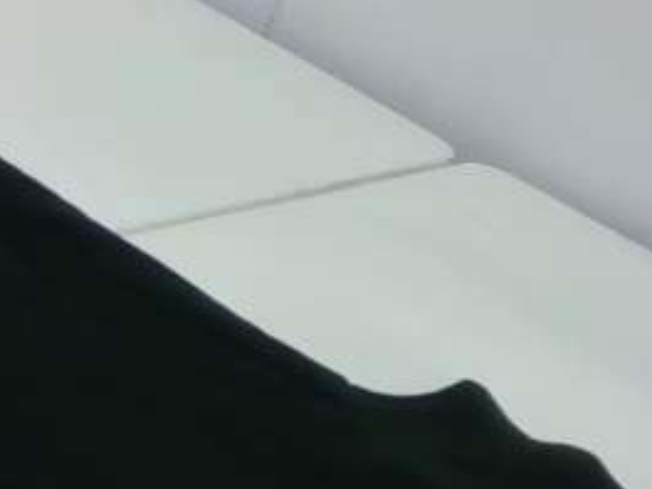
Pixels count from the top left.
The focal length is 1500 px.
Which object lies further away from the lens, the spot at pixel x=327, y=302 or the spot at pixel x=144, y=480?
Farther: the spot at pixel x=327, y=302

Is it more than 20 cm from the camera to the spot at pixel x=354, y=421? Reply YES or NO.
YES

From the camera, how far is the spot at pixel x=537, y=465? Give it in centimetres.
I'd say 58.3 cm.

how far away is the spot at pixel x=280, y=312 from the camera in this shot
Give it in centimetres.
I'd say 63.5 cm.

Give me the depth of the spot at pixel x=453, y=171. Give it in centimetres.
About 91.3 cm.

What's the camera's distance to the spot at pixel x=403, y=149? Give it in centimetres.
90.9 cm or so.

